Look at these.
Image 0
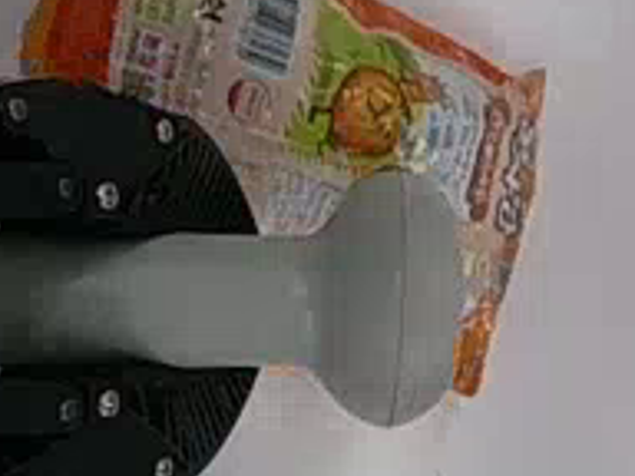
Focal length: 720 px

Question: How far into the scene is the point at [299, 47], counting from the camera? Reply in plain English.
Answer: Its depth is about 0.269 m.

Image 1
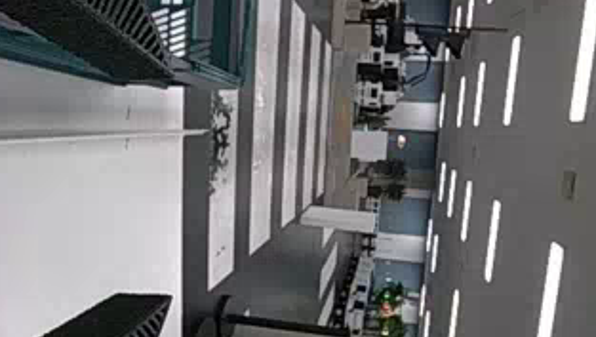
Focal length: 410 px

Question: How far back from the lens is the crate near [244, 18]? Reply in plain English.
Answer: I'd estimate 0.469 m.

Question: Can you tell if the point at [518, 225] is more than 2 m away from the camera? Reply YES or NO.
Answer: YES.

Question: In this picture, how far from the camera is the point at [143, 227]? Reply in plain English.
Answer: It's roughly 0.585 m from the lens.

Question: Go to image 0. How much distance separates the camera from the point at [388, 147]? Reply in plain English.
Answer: It's about 0.288 m away.

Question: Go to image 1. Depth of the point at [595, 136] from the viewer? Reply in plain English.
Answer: It's about 3.244 m away.

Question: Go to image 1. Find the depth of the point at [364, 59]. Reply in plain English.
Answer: About 8.945 m.

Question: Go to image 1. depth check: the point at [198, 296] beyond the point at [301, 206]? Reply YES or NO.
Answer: NO.

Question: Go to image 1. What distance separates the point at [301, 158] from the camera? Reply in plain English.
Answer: Roughly 4.866 m.

